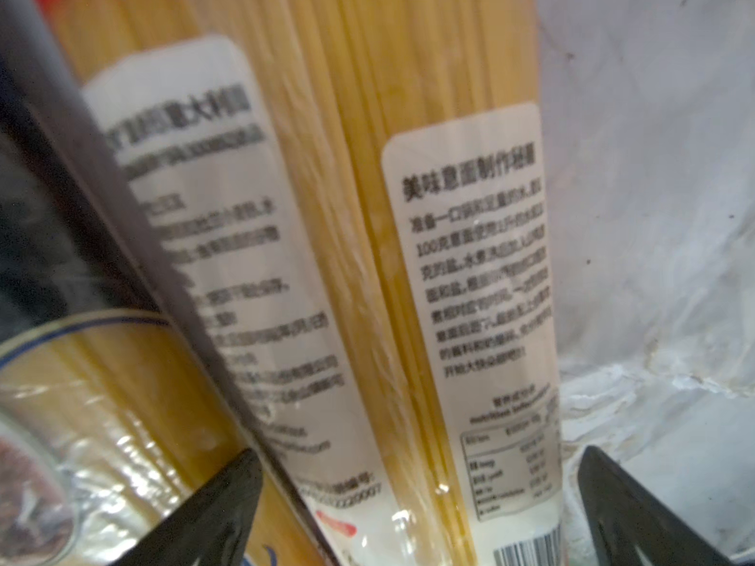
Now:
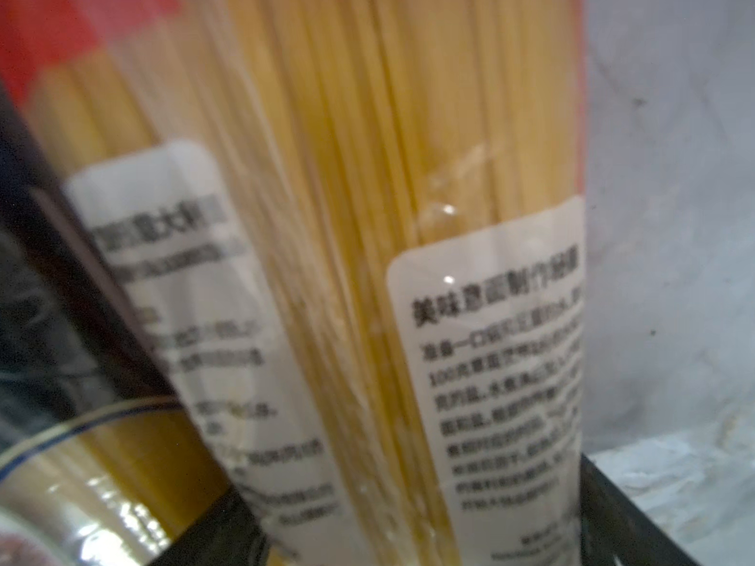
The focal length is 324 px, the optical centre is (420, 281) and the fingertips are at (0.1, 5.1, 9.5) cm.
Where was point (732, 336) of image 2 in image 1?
[651, 265]
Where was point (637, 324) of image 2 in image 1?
[575, 254]
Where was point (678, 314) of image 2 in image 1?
[608, 245]
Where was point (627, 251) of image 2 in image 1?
[565, 186]
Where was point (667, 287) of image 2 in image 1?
[598, 219]
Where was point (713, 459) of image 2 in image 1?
[642, 379]
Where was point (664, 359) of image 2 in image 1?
[599, 286]
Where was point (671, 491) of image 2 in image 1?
[609, 412]
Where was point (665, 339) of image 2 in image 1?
[598, 268]
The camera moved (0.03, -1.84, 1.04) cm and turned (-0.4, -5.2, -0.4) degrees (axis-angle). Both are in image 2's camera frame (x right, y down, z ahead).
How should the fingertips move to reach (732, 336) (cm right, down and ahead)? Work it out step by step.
Same point in image 1: (651, 265)
Lens distortion: small, but non-square pixels can throw off triangulation
Depth by eye: about 8.5 cm
Right of the camera = (x - centre x) * depth / focal length = (732 - 420) * 8.5 / 324 = 8.2 cm
Down from the camera = (y - centre y) * depth / focal length = (336 - 281) * 8.5 / 324 = 1.4 cm
From the fingertips = (right, down, depth) - fingertips = (8.2, 1.4, 8.5) - (0.1, 5.1, 9.5) = (8.1, -3.7, -1.0) cm
Between the fingers? no
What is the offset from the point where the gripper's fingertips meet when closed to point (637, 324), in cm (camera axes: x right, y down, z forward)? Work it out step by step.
Same point in image 1: (575, 254)
Lens distortion: small
Without the rotation = (575, 254) rotated by (0.4, 5.2, 0.4) degrees = (613, 252)
Disparity in y = 252 - 324 = -72 px
Pixels from centre = 252 - 281 = -29 px
Depth = (focal length * move down - pixels from centre * move ahead) / disparity = (324 * (-1.84) - (-29) * 1.04) / (-72) = (-596.16 - (-30.16)) / (-72) = -566 / (-72) = 7.9 cm
Right of the camera = (x - centre x) * depth / focal length = (637 - 420) * 7.9 / 324 = 5.3 cm
Down from the camera = (y - centre y) * depth / focal length = (324 - 281) * 7.9 / 324 = 1.0 cm
From the fingertips = (right, down, depth) - fingertips = (5.3, 1.0, 7.9) - (0.1, 5.1, 9.5) = (5.2, -4.1, -1.6) cm
Between the fingers? no
